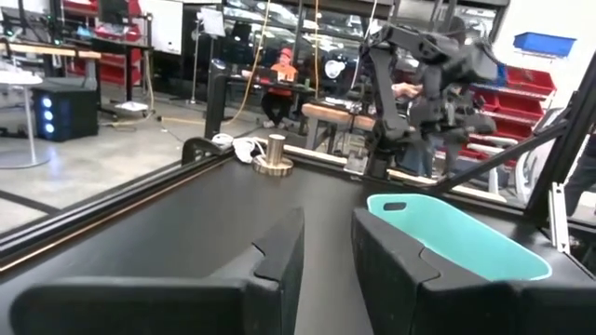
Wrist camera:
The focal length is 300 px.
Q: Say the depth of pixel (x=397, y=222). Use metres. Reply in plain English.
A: Relative to the camera, pixel (x=397, y=222) sits at a depth of 0.539 m.
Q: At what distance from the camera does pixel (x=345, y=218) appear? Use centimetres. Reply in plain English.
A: The estimated depth of pixel (x=345, y=218) from the camera is 60.8 cm.
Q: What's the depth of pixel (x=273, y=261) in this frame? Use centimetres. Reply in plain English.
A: Looking through the camera, pixel (x=273, y=261) is about 6.6 cm away.
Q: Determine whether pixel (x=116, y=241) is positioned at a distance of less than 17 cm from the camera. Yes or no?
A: no
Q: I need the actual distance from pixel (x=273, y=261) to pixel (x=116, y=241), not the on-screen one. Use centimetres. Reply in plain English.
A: The straight-line distance between pixel (x=273, y=261) and pixel (x=116, y=241) is 41.8 cm.
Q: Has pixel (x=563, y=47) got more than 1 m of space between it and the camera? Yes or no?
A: yes
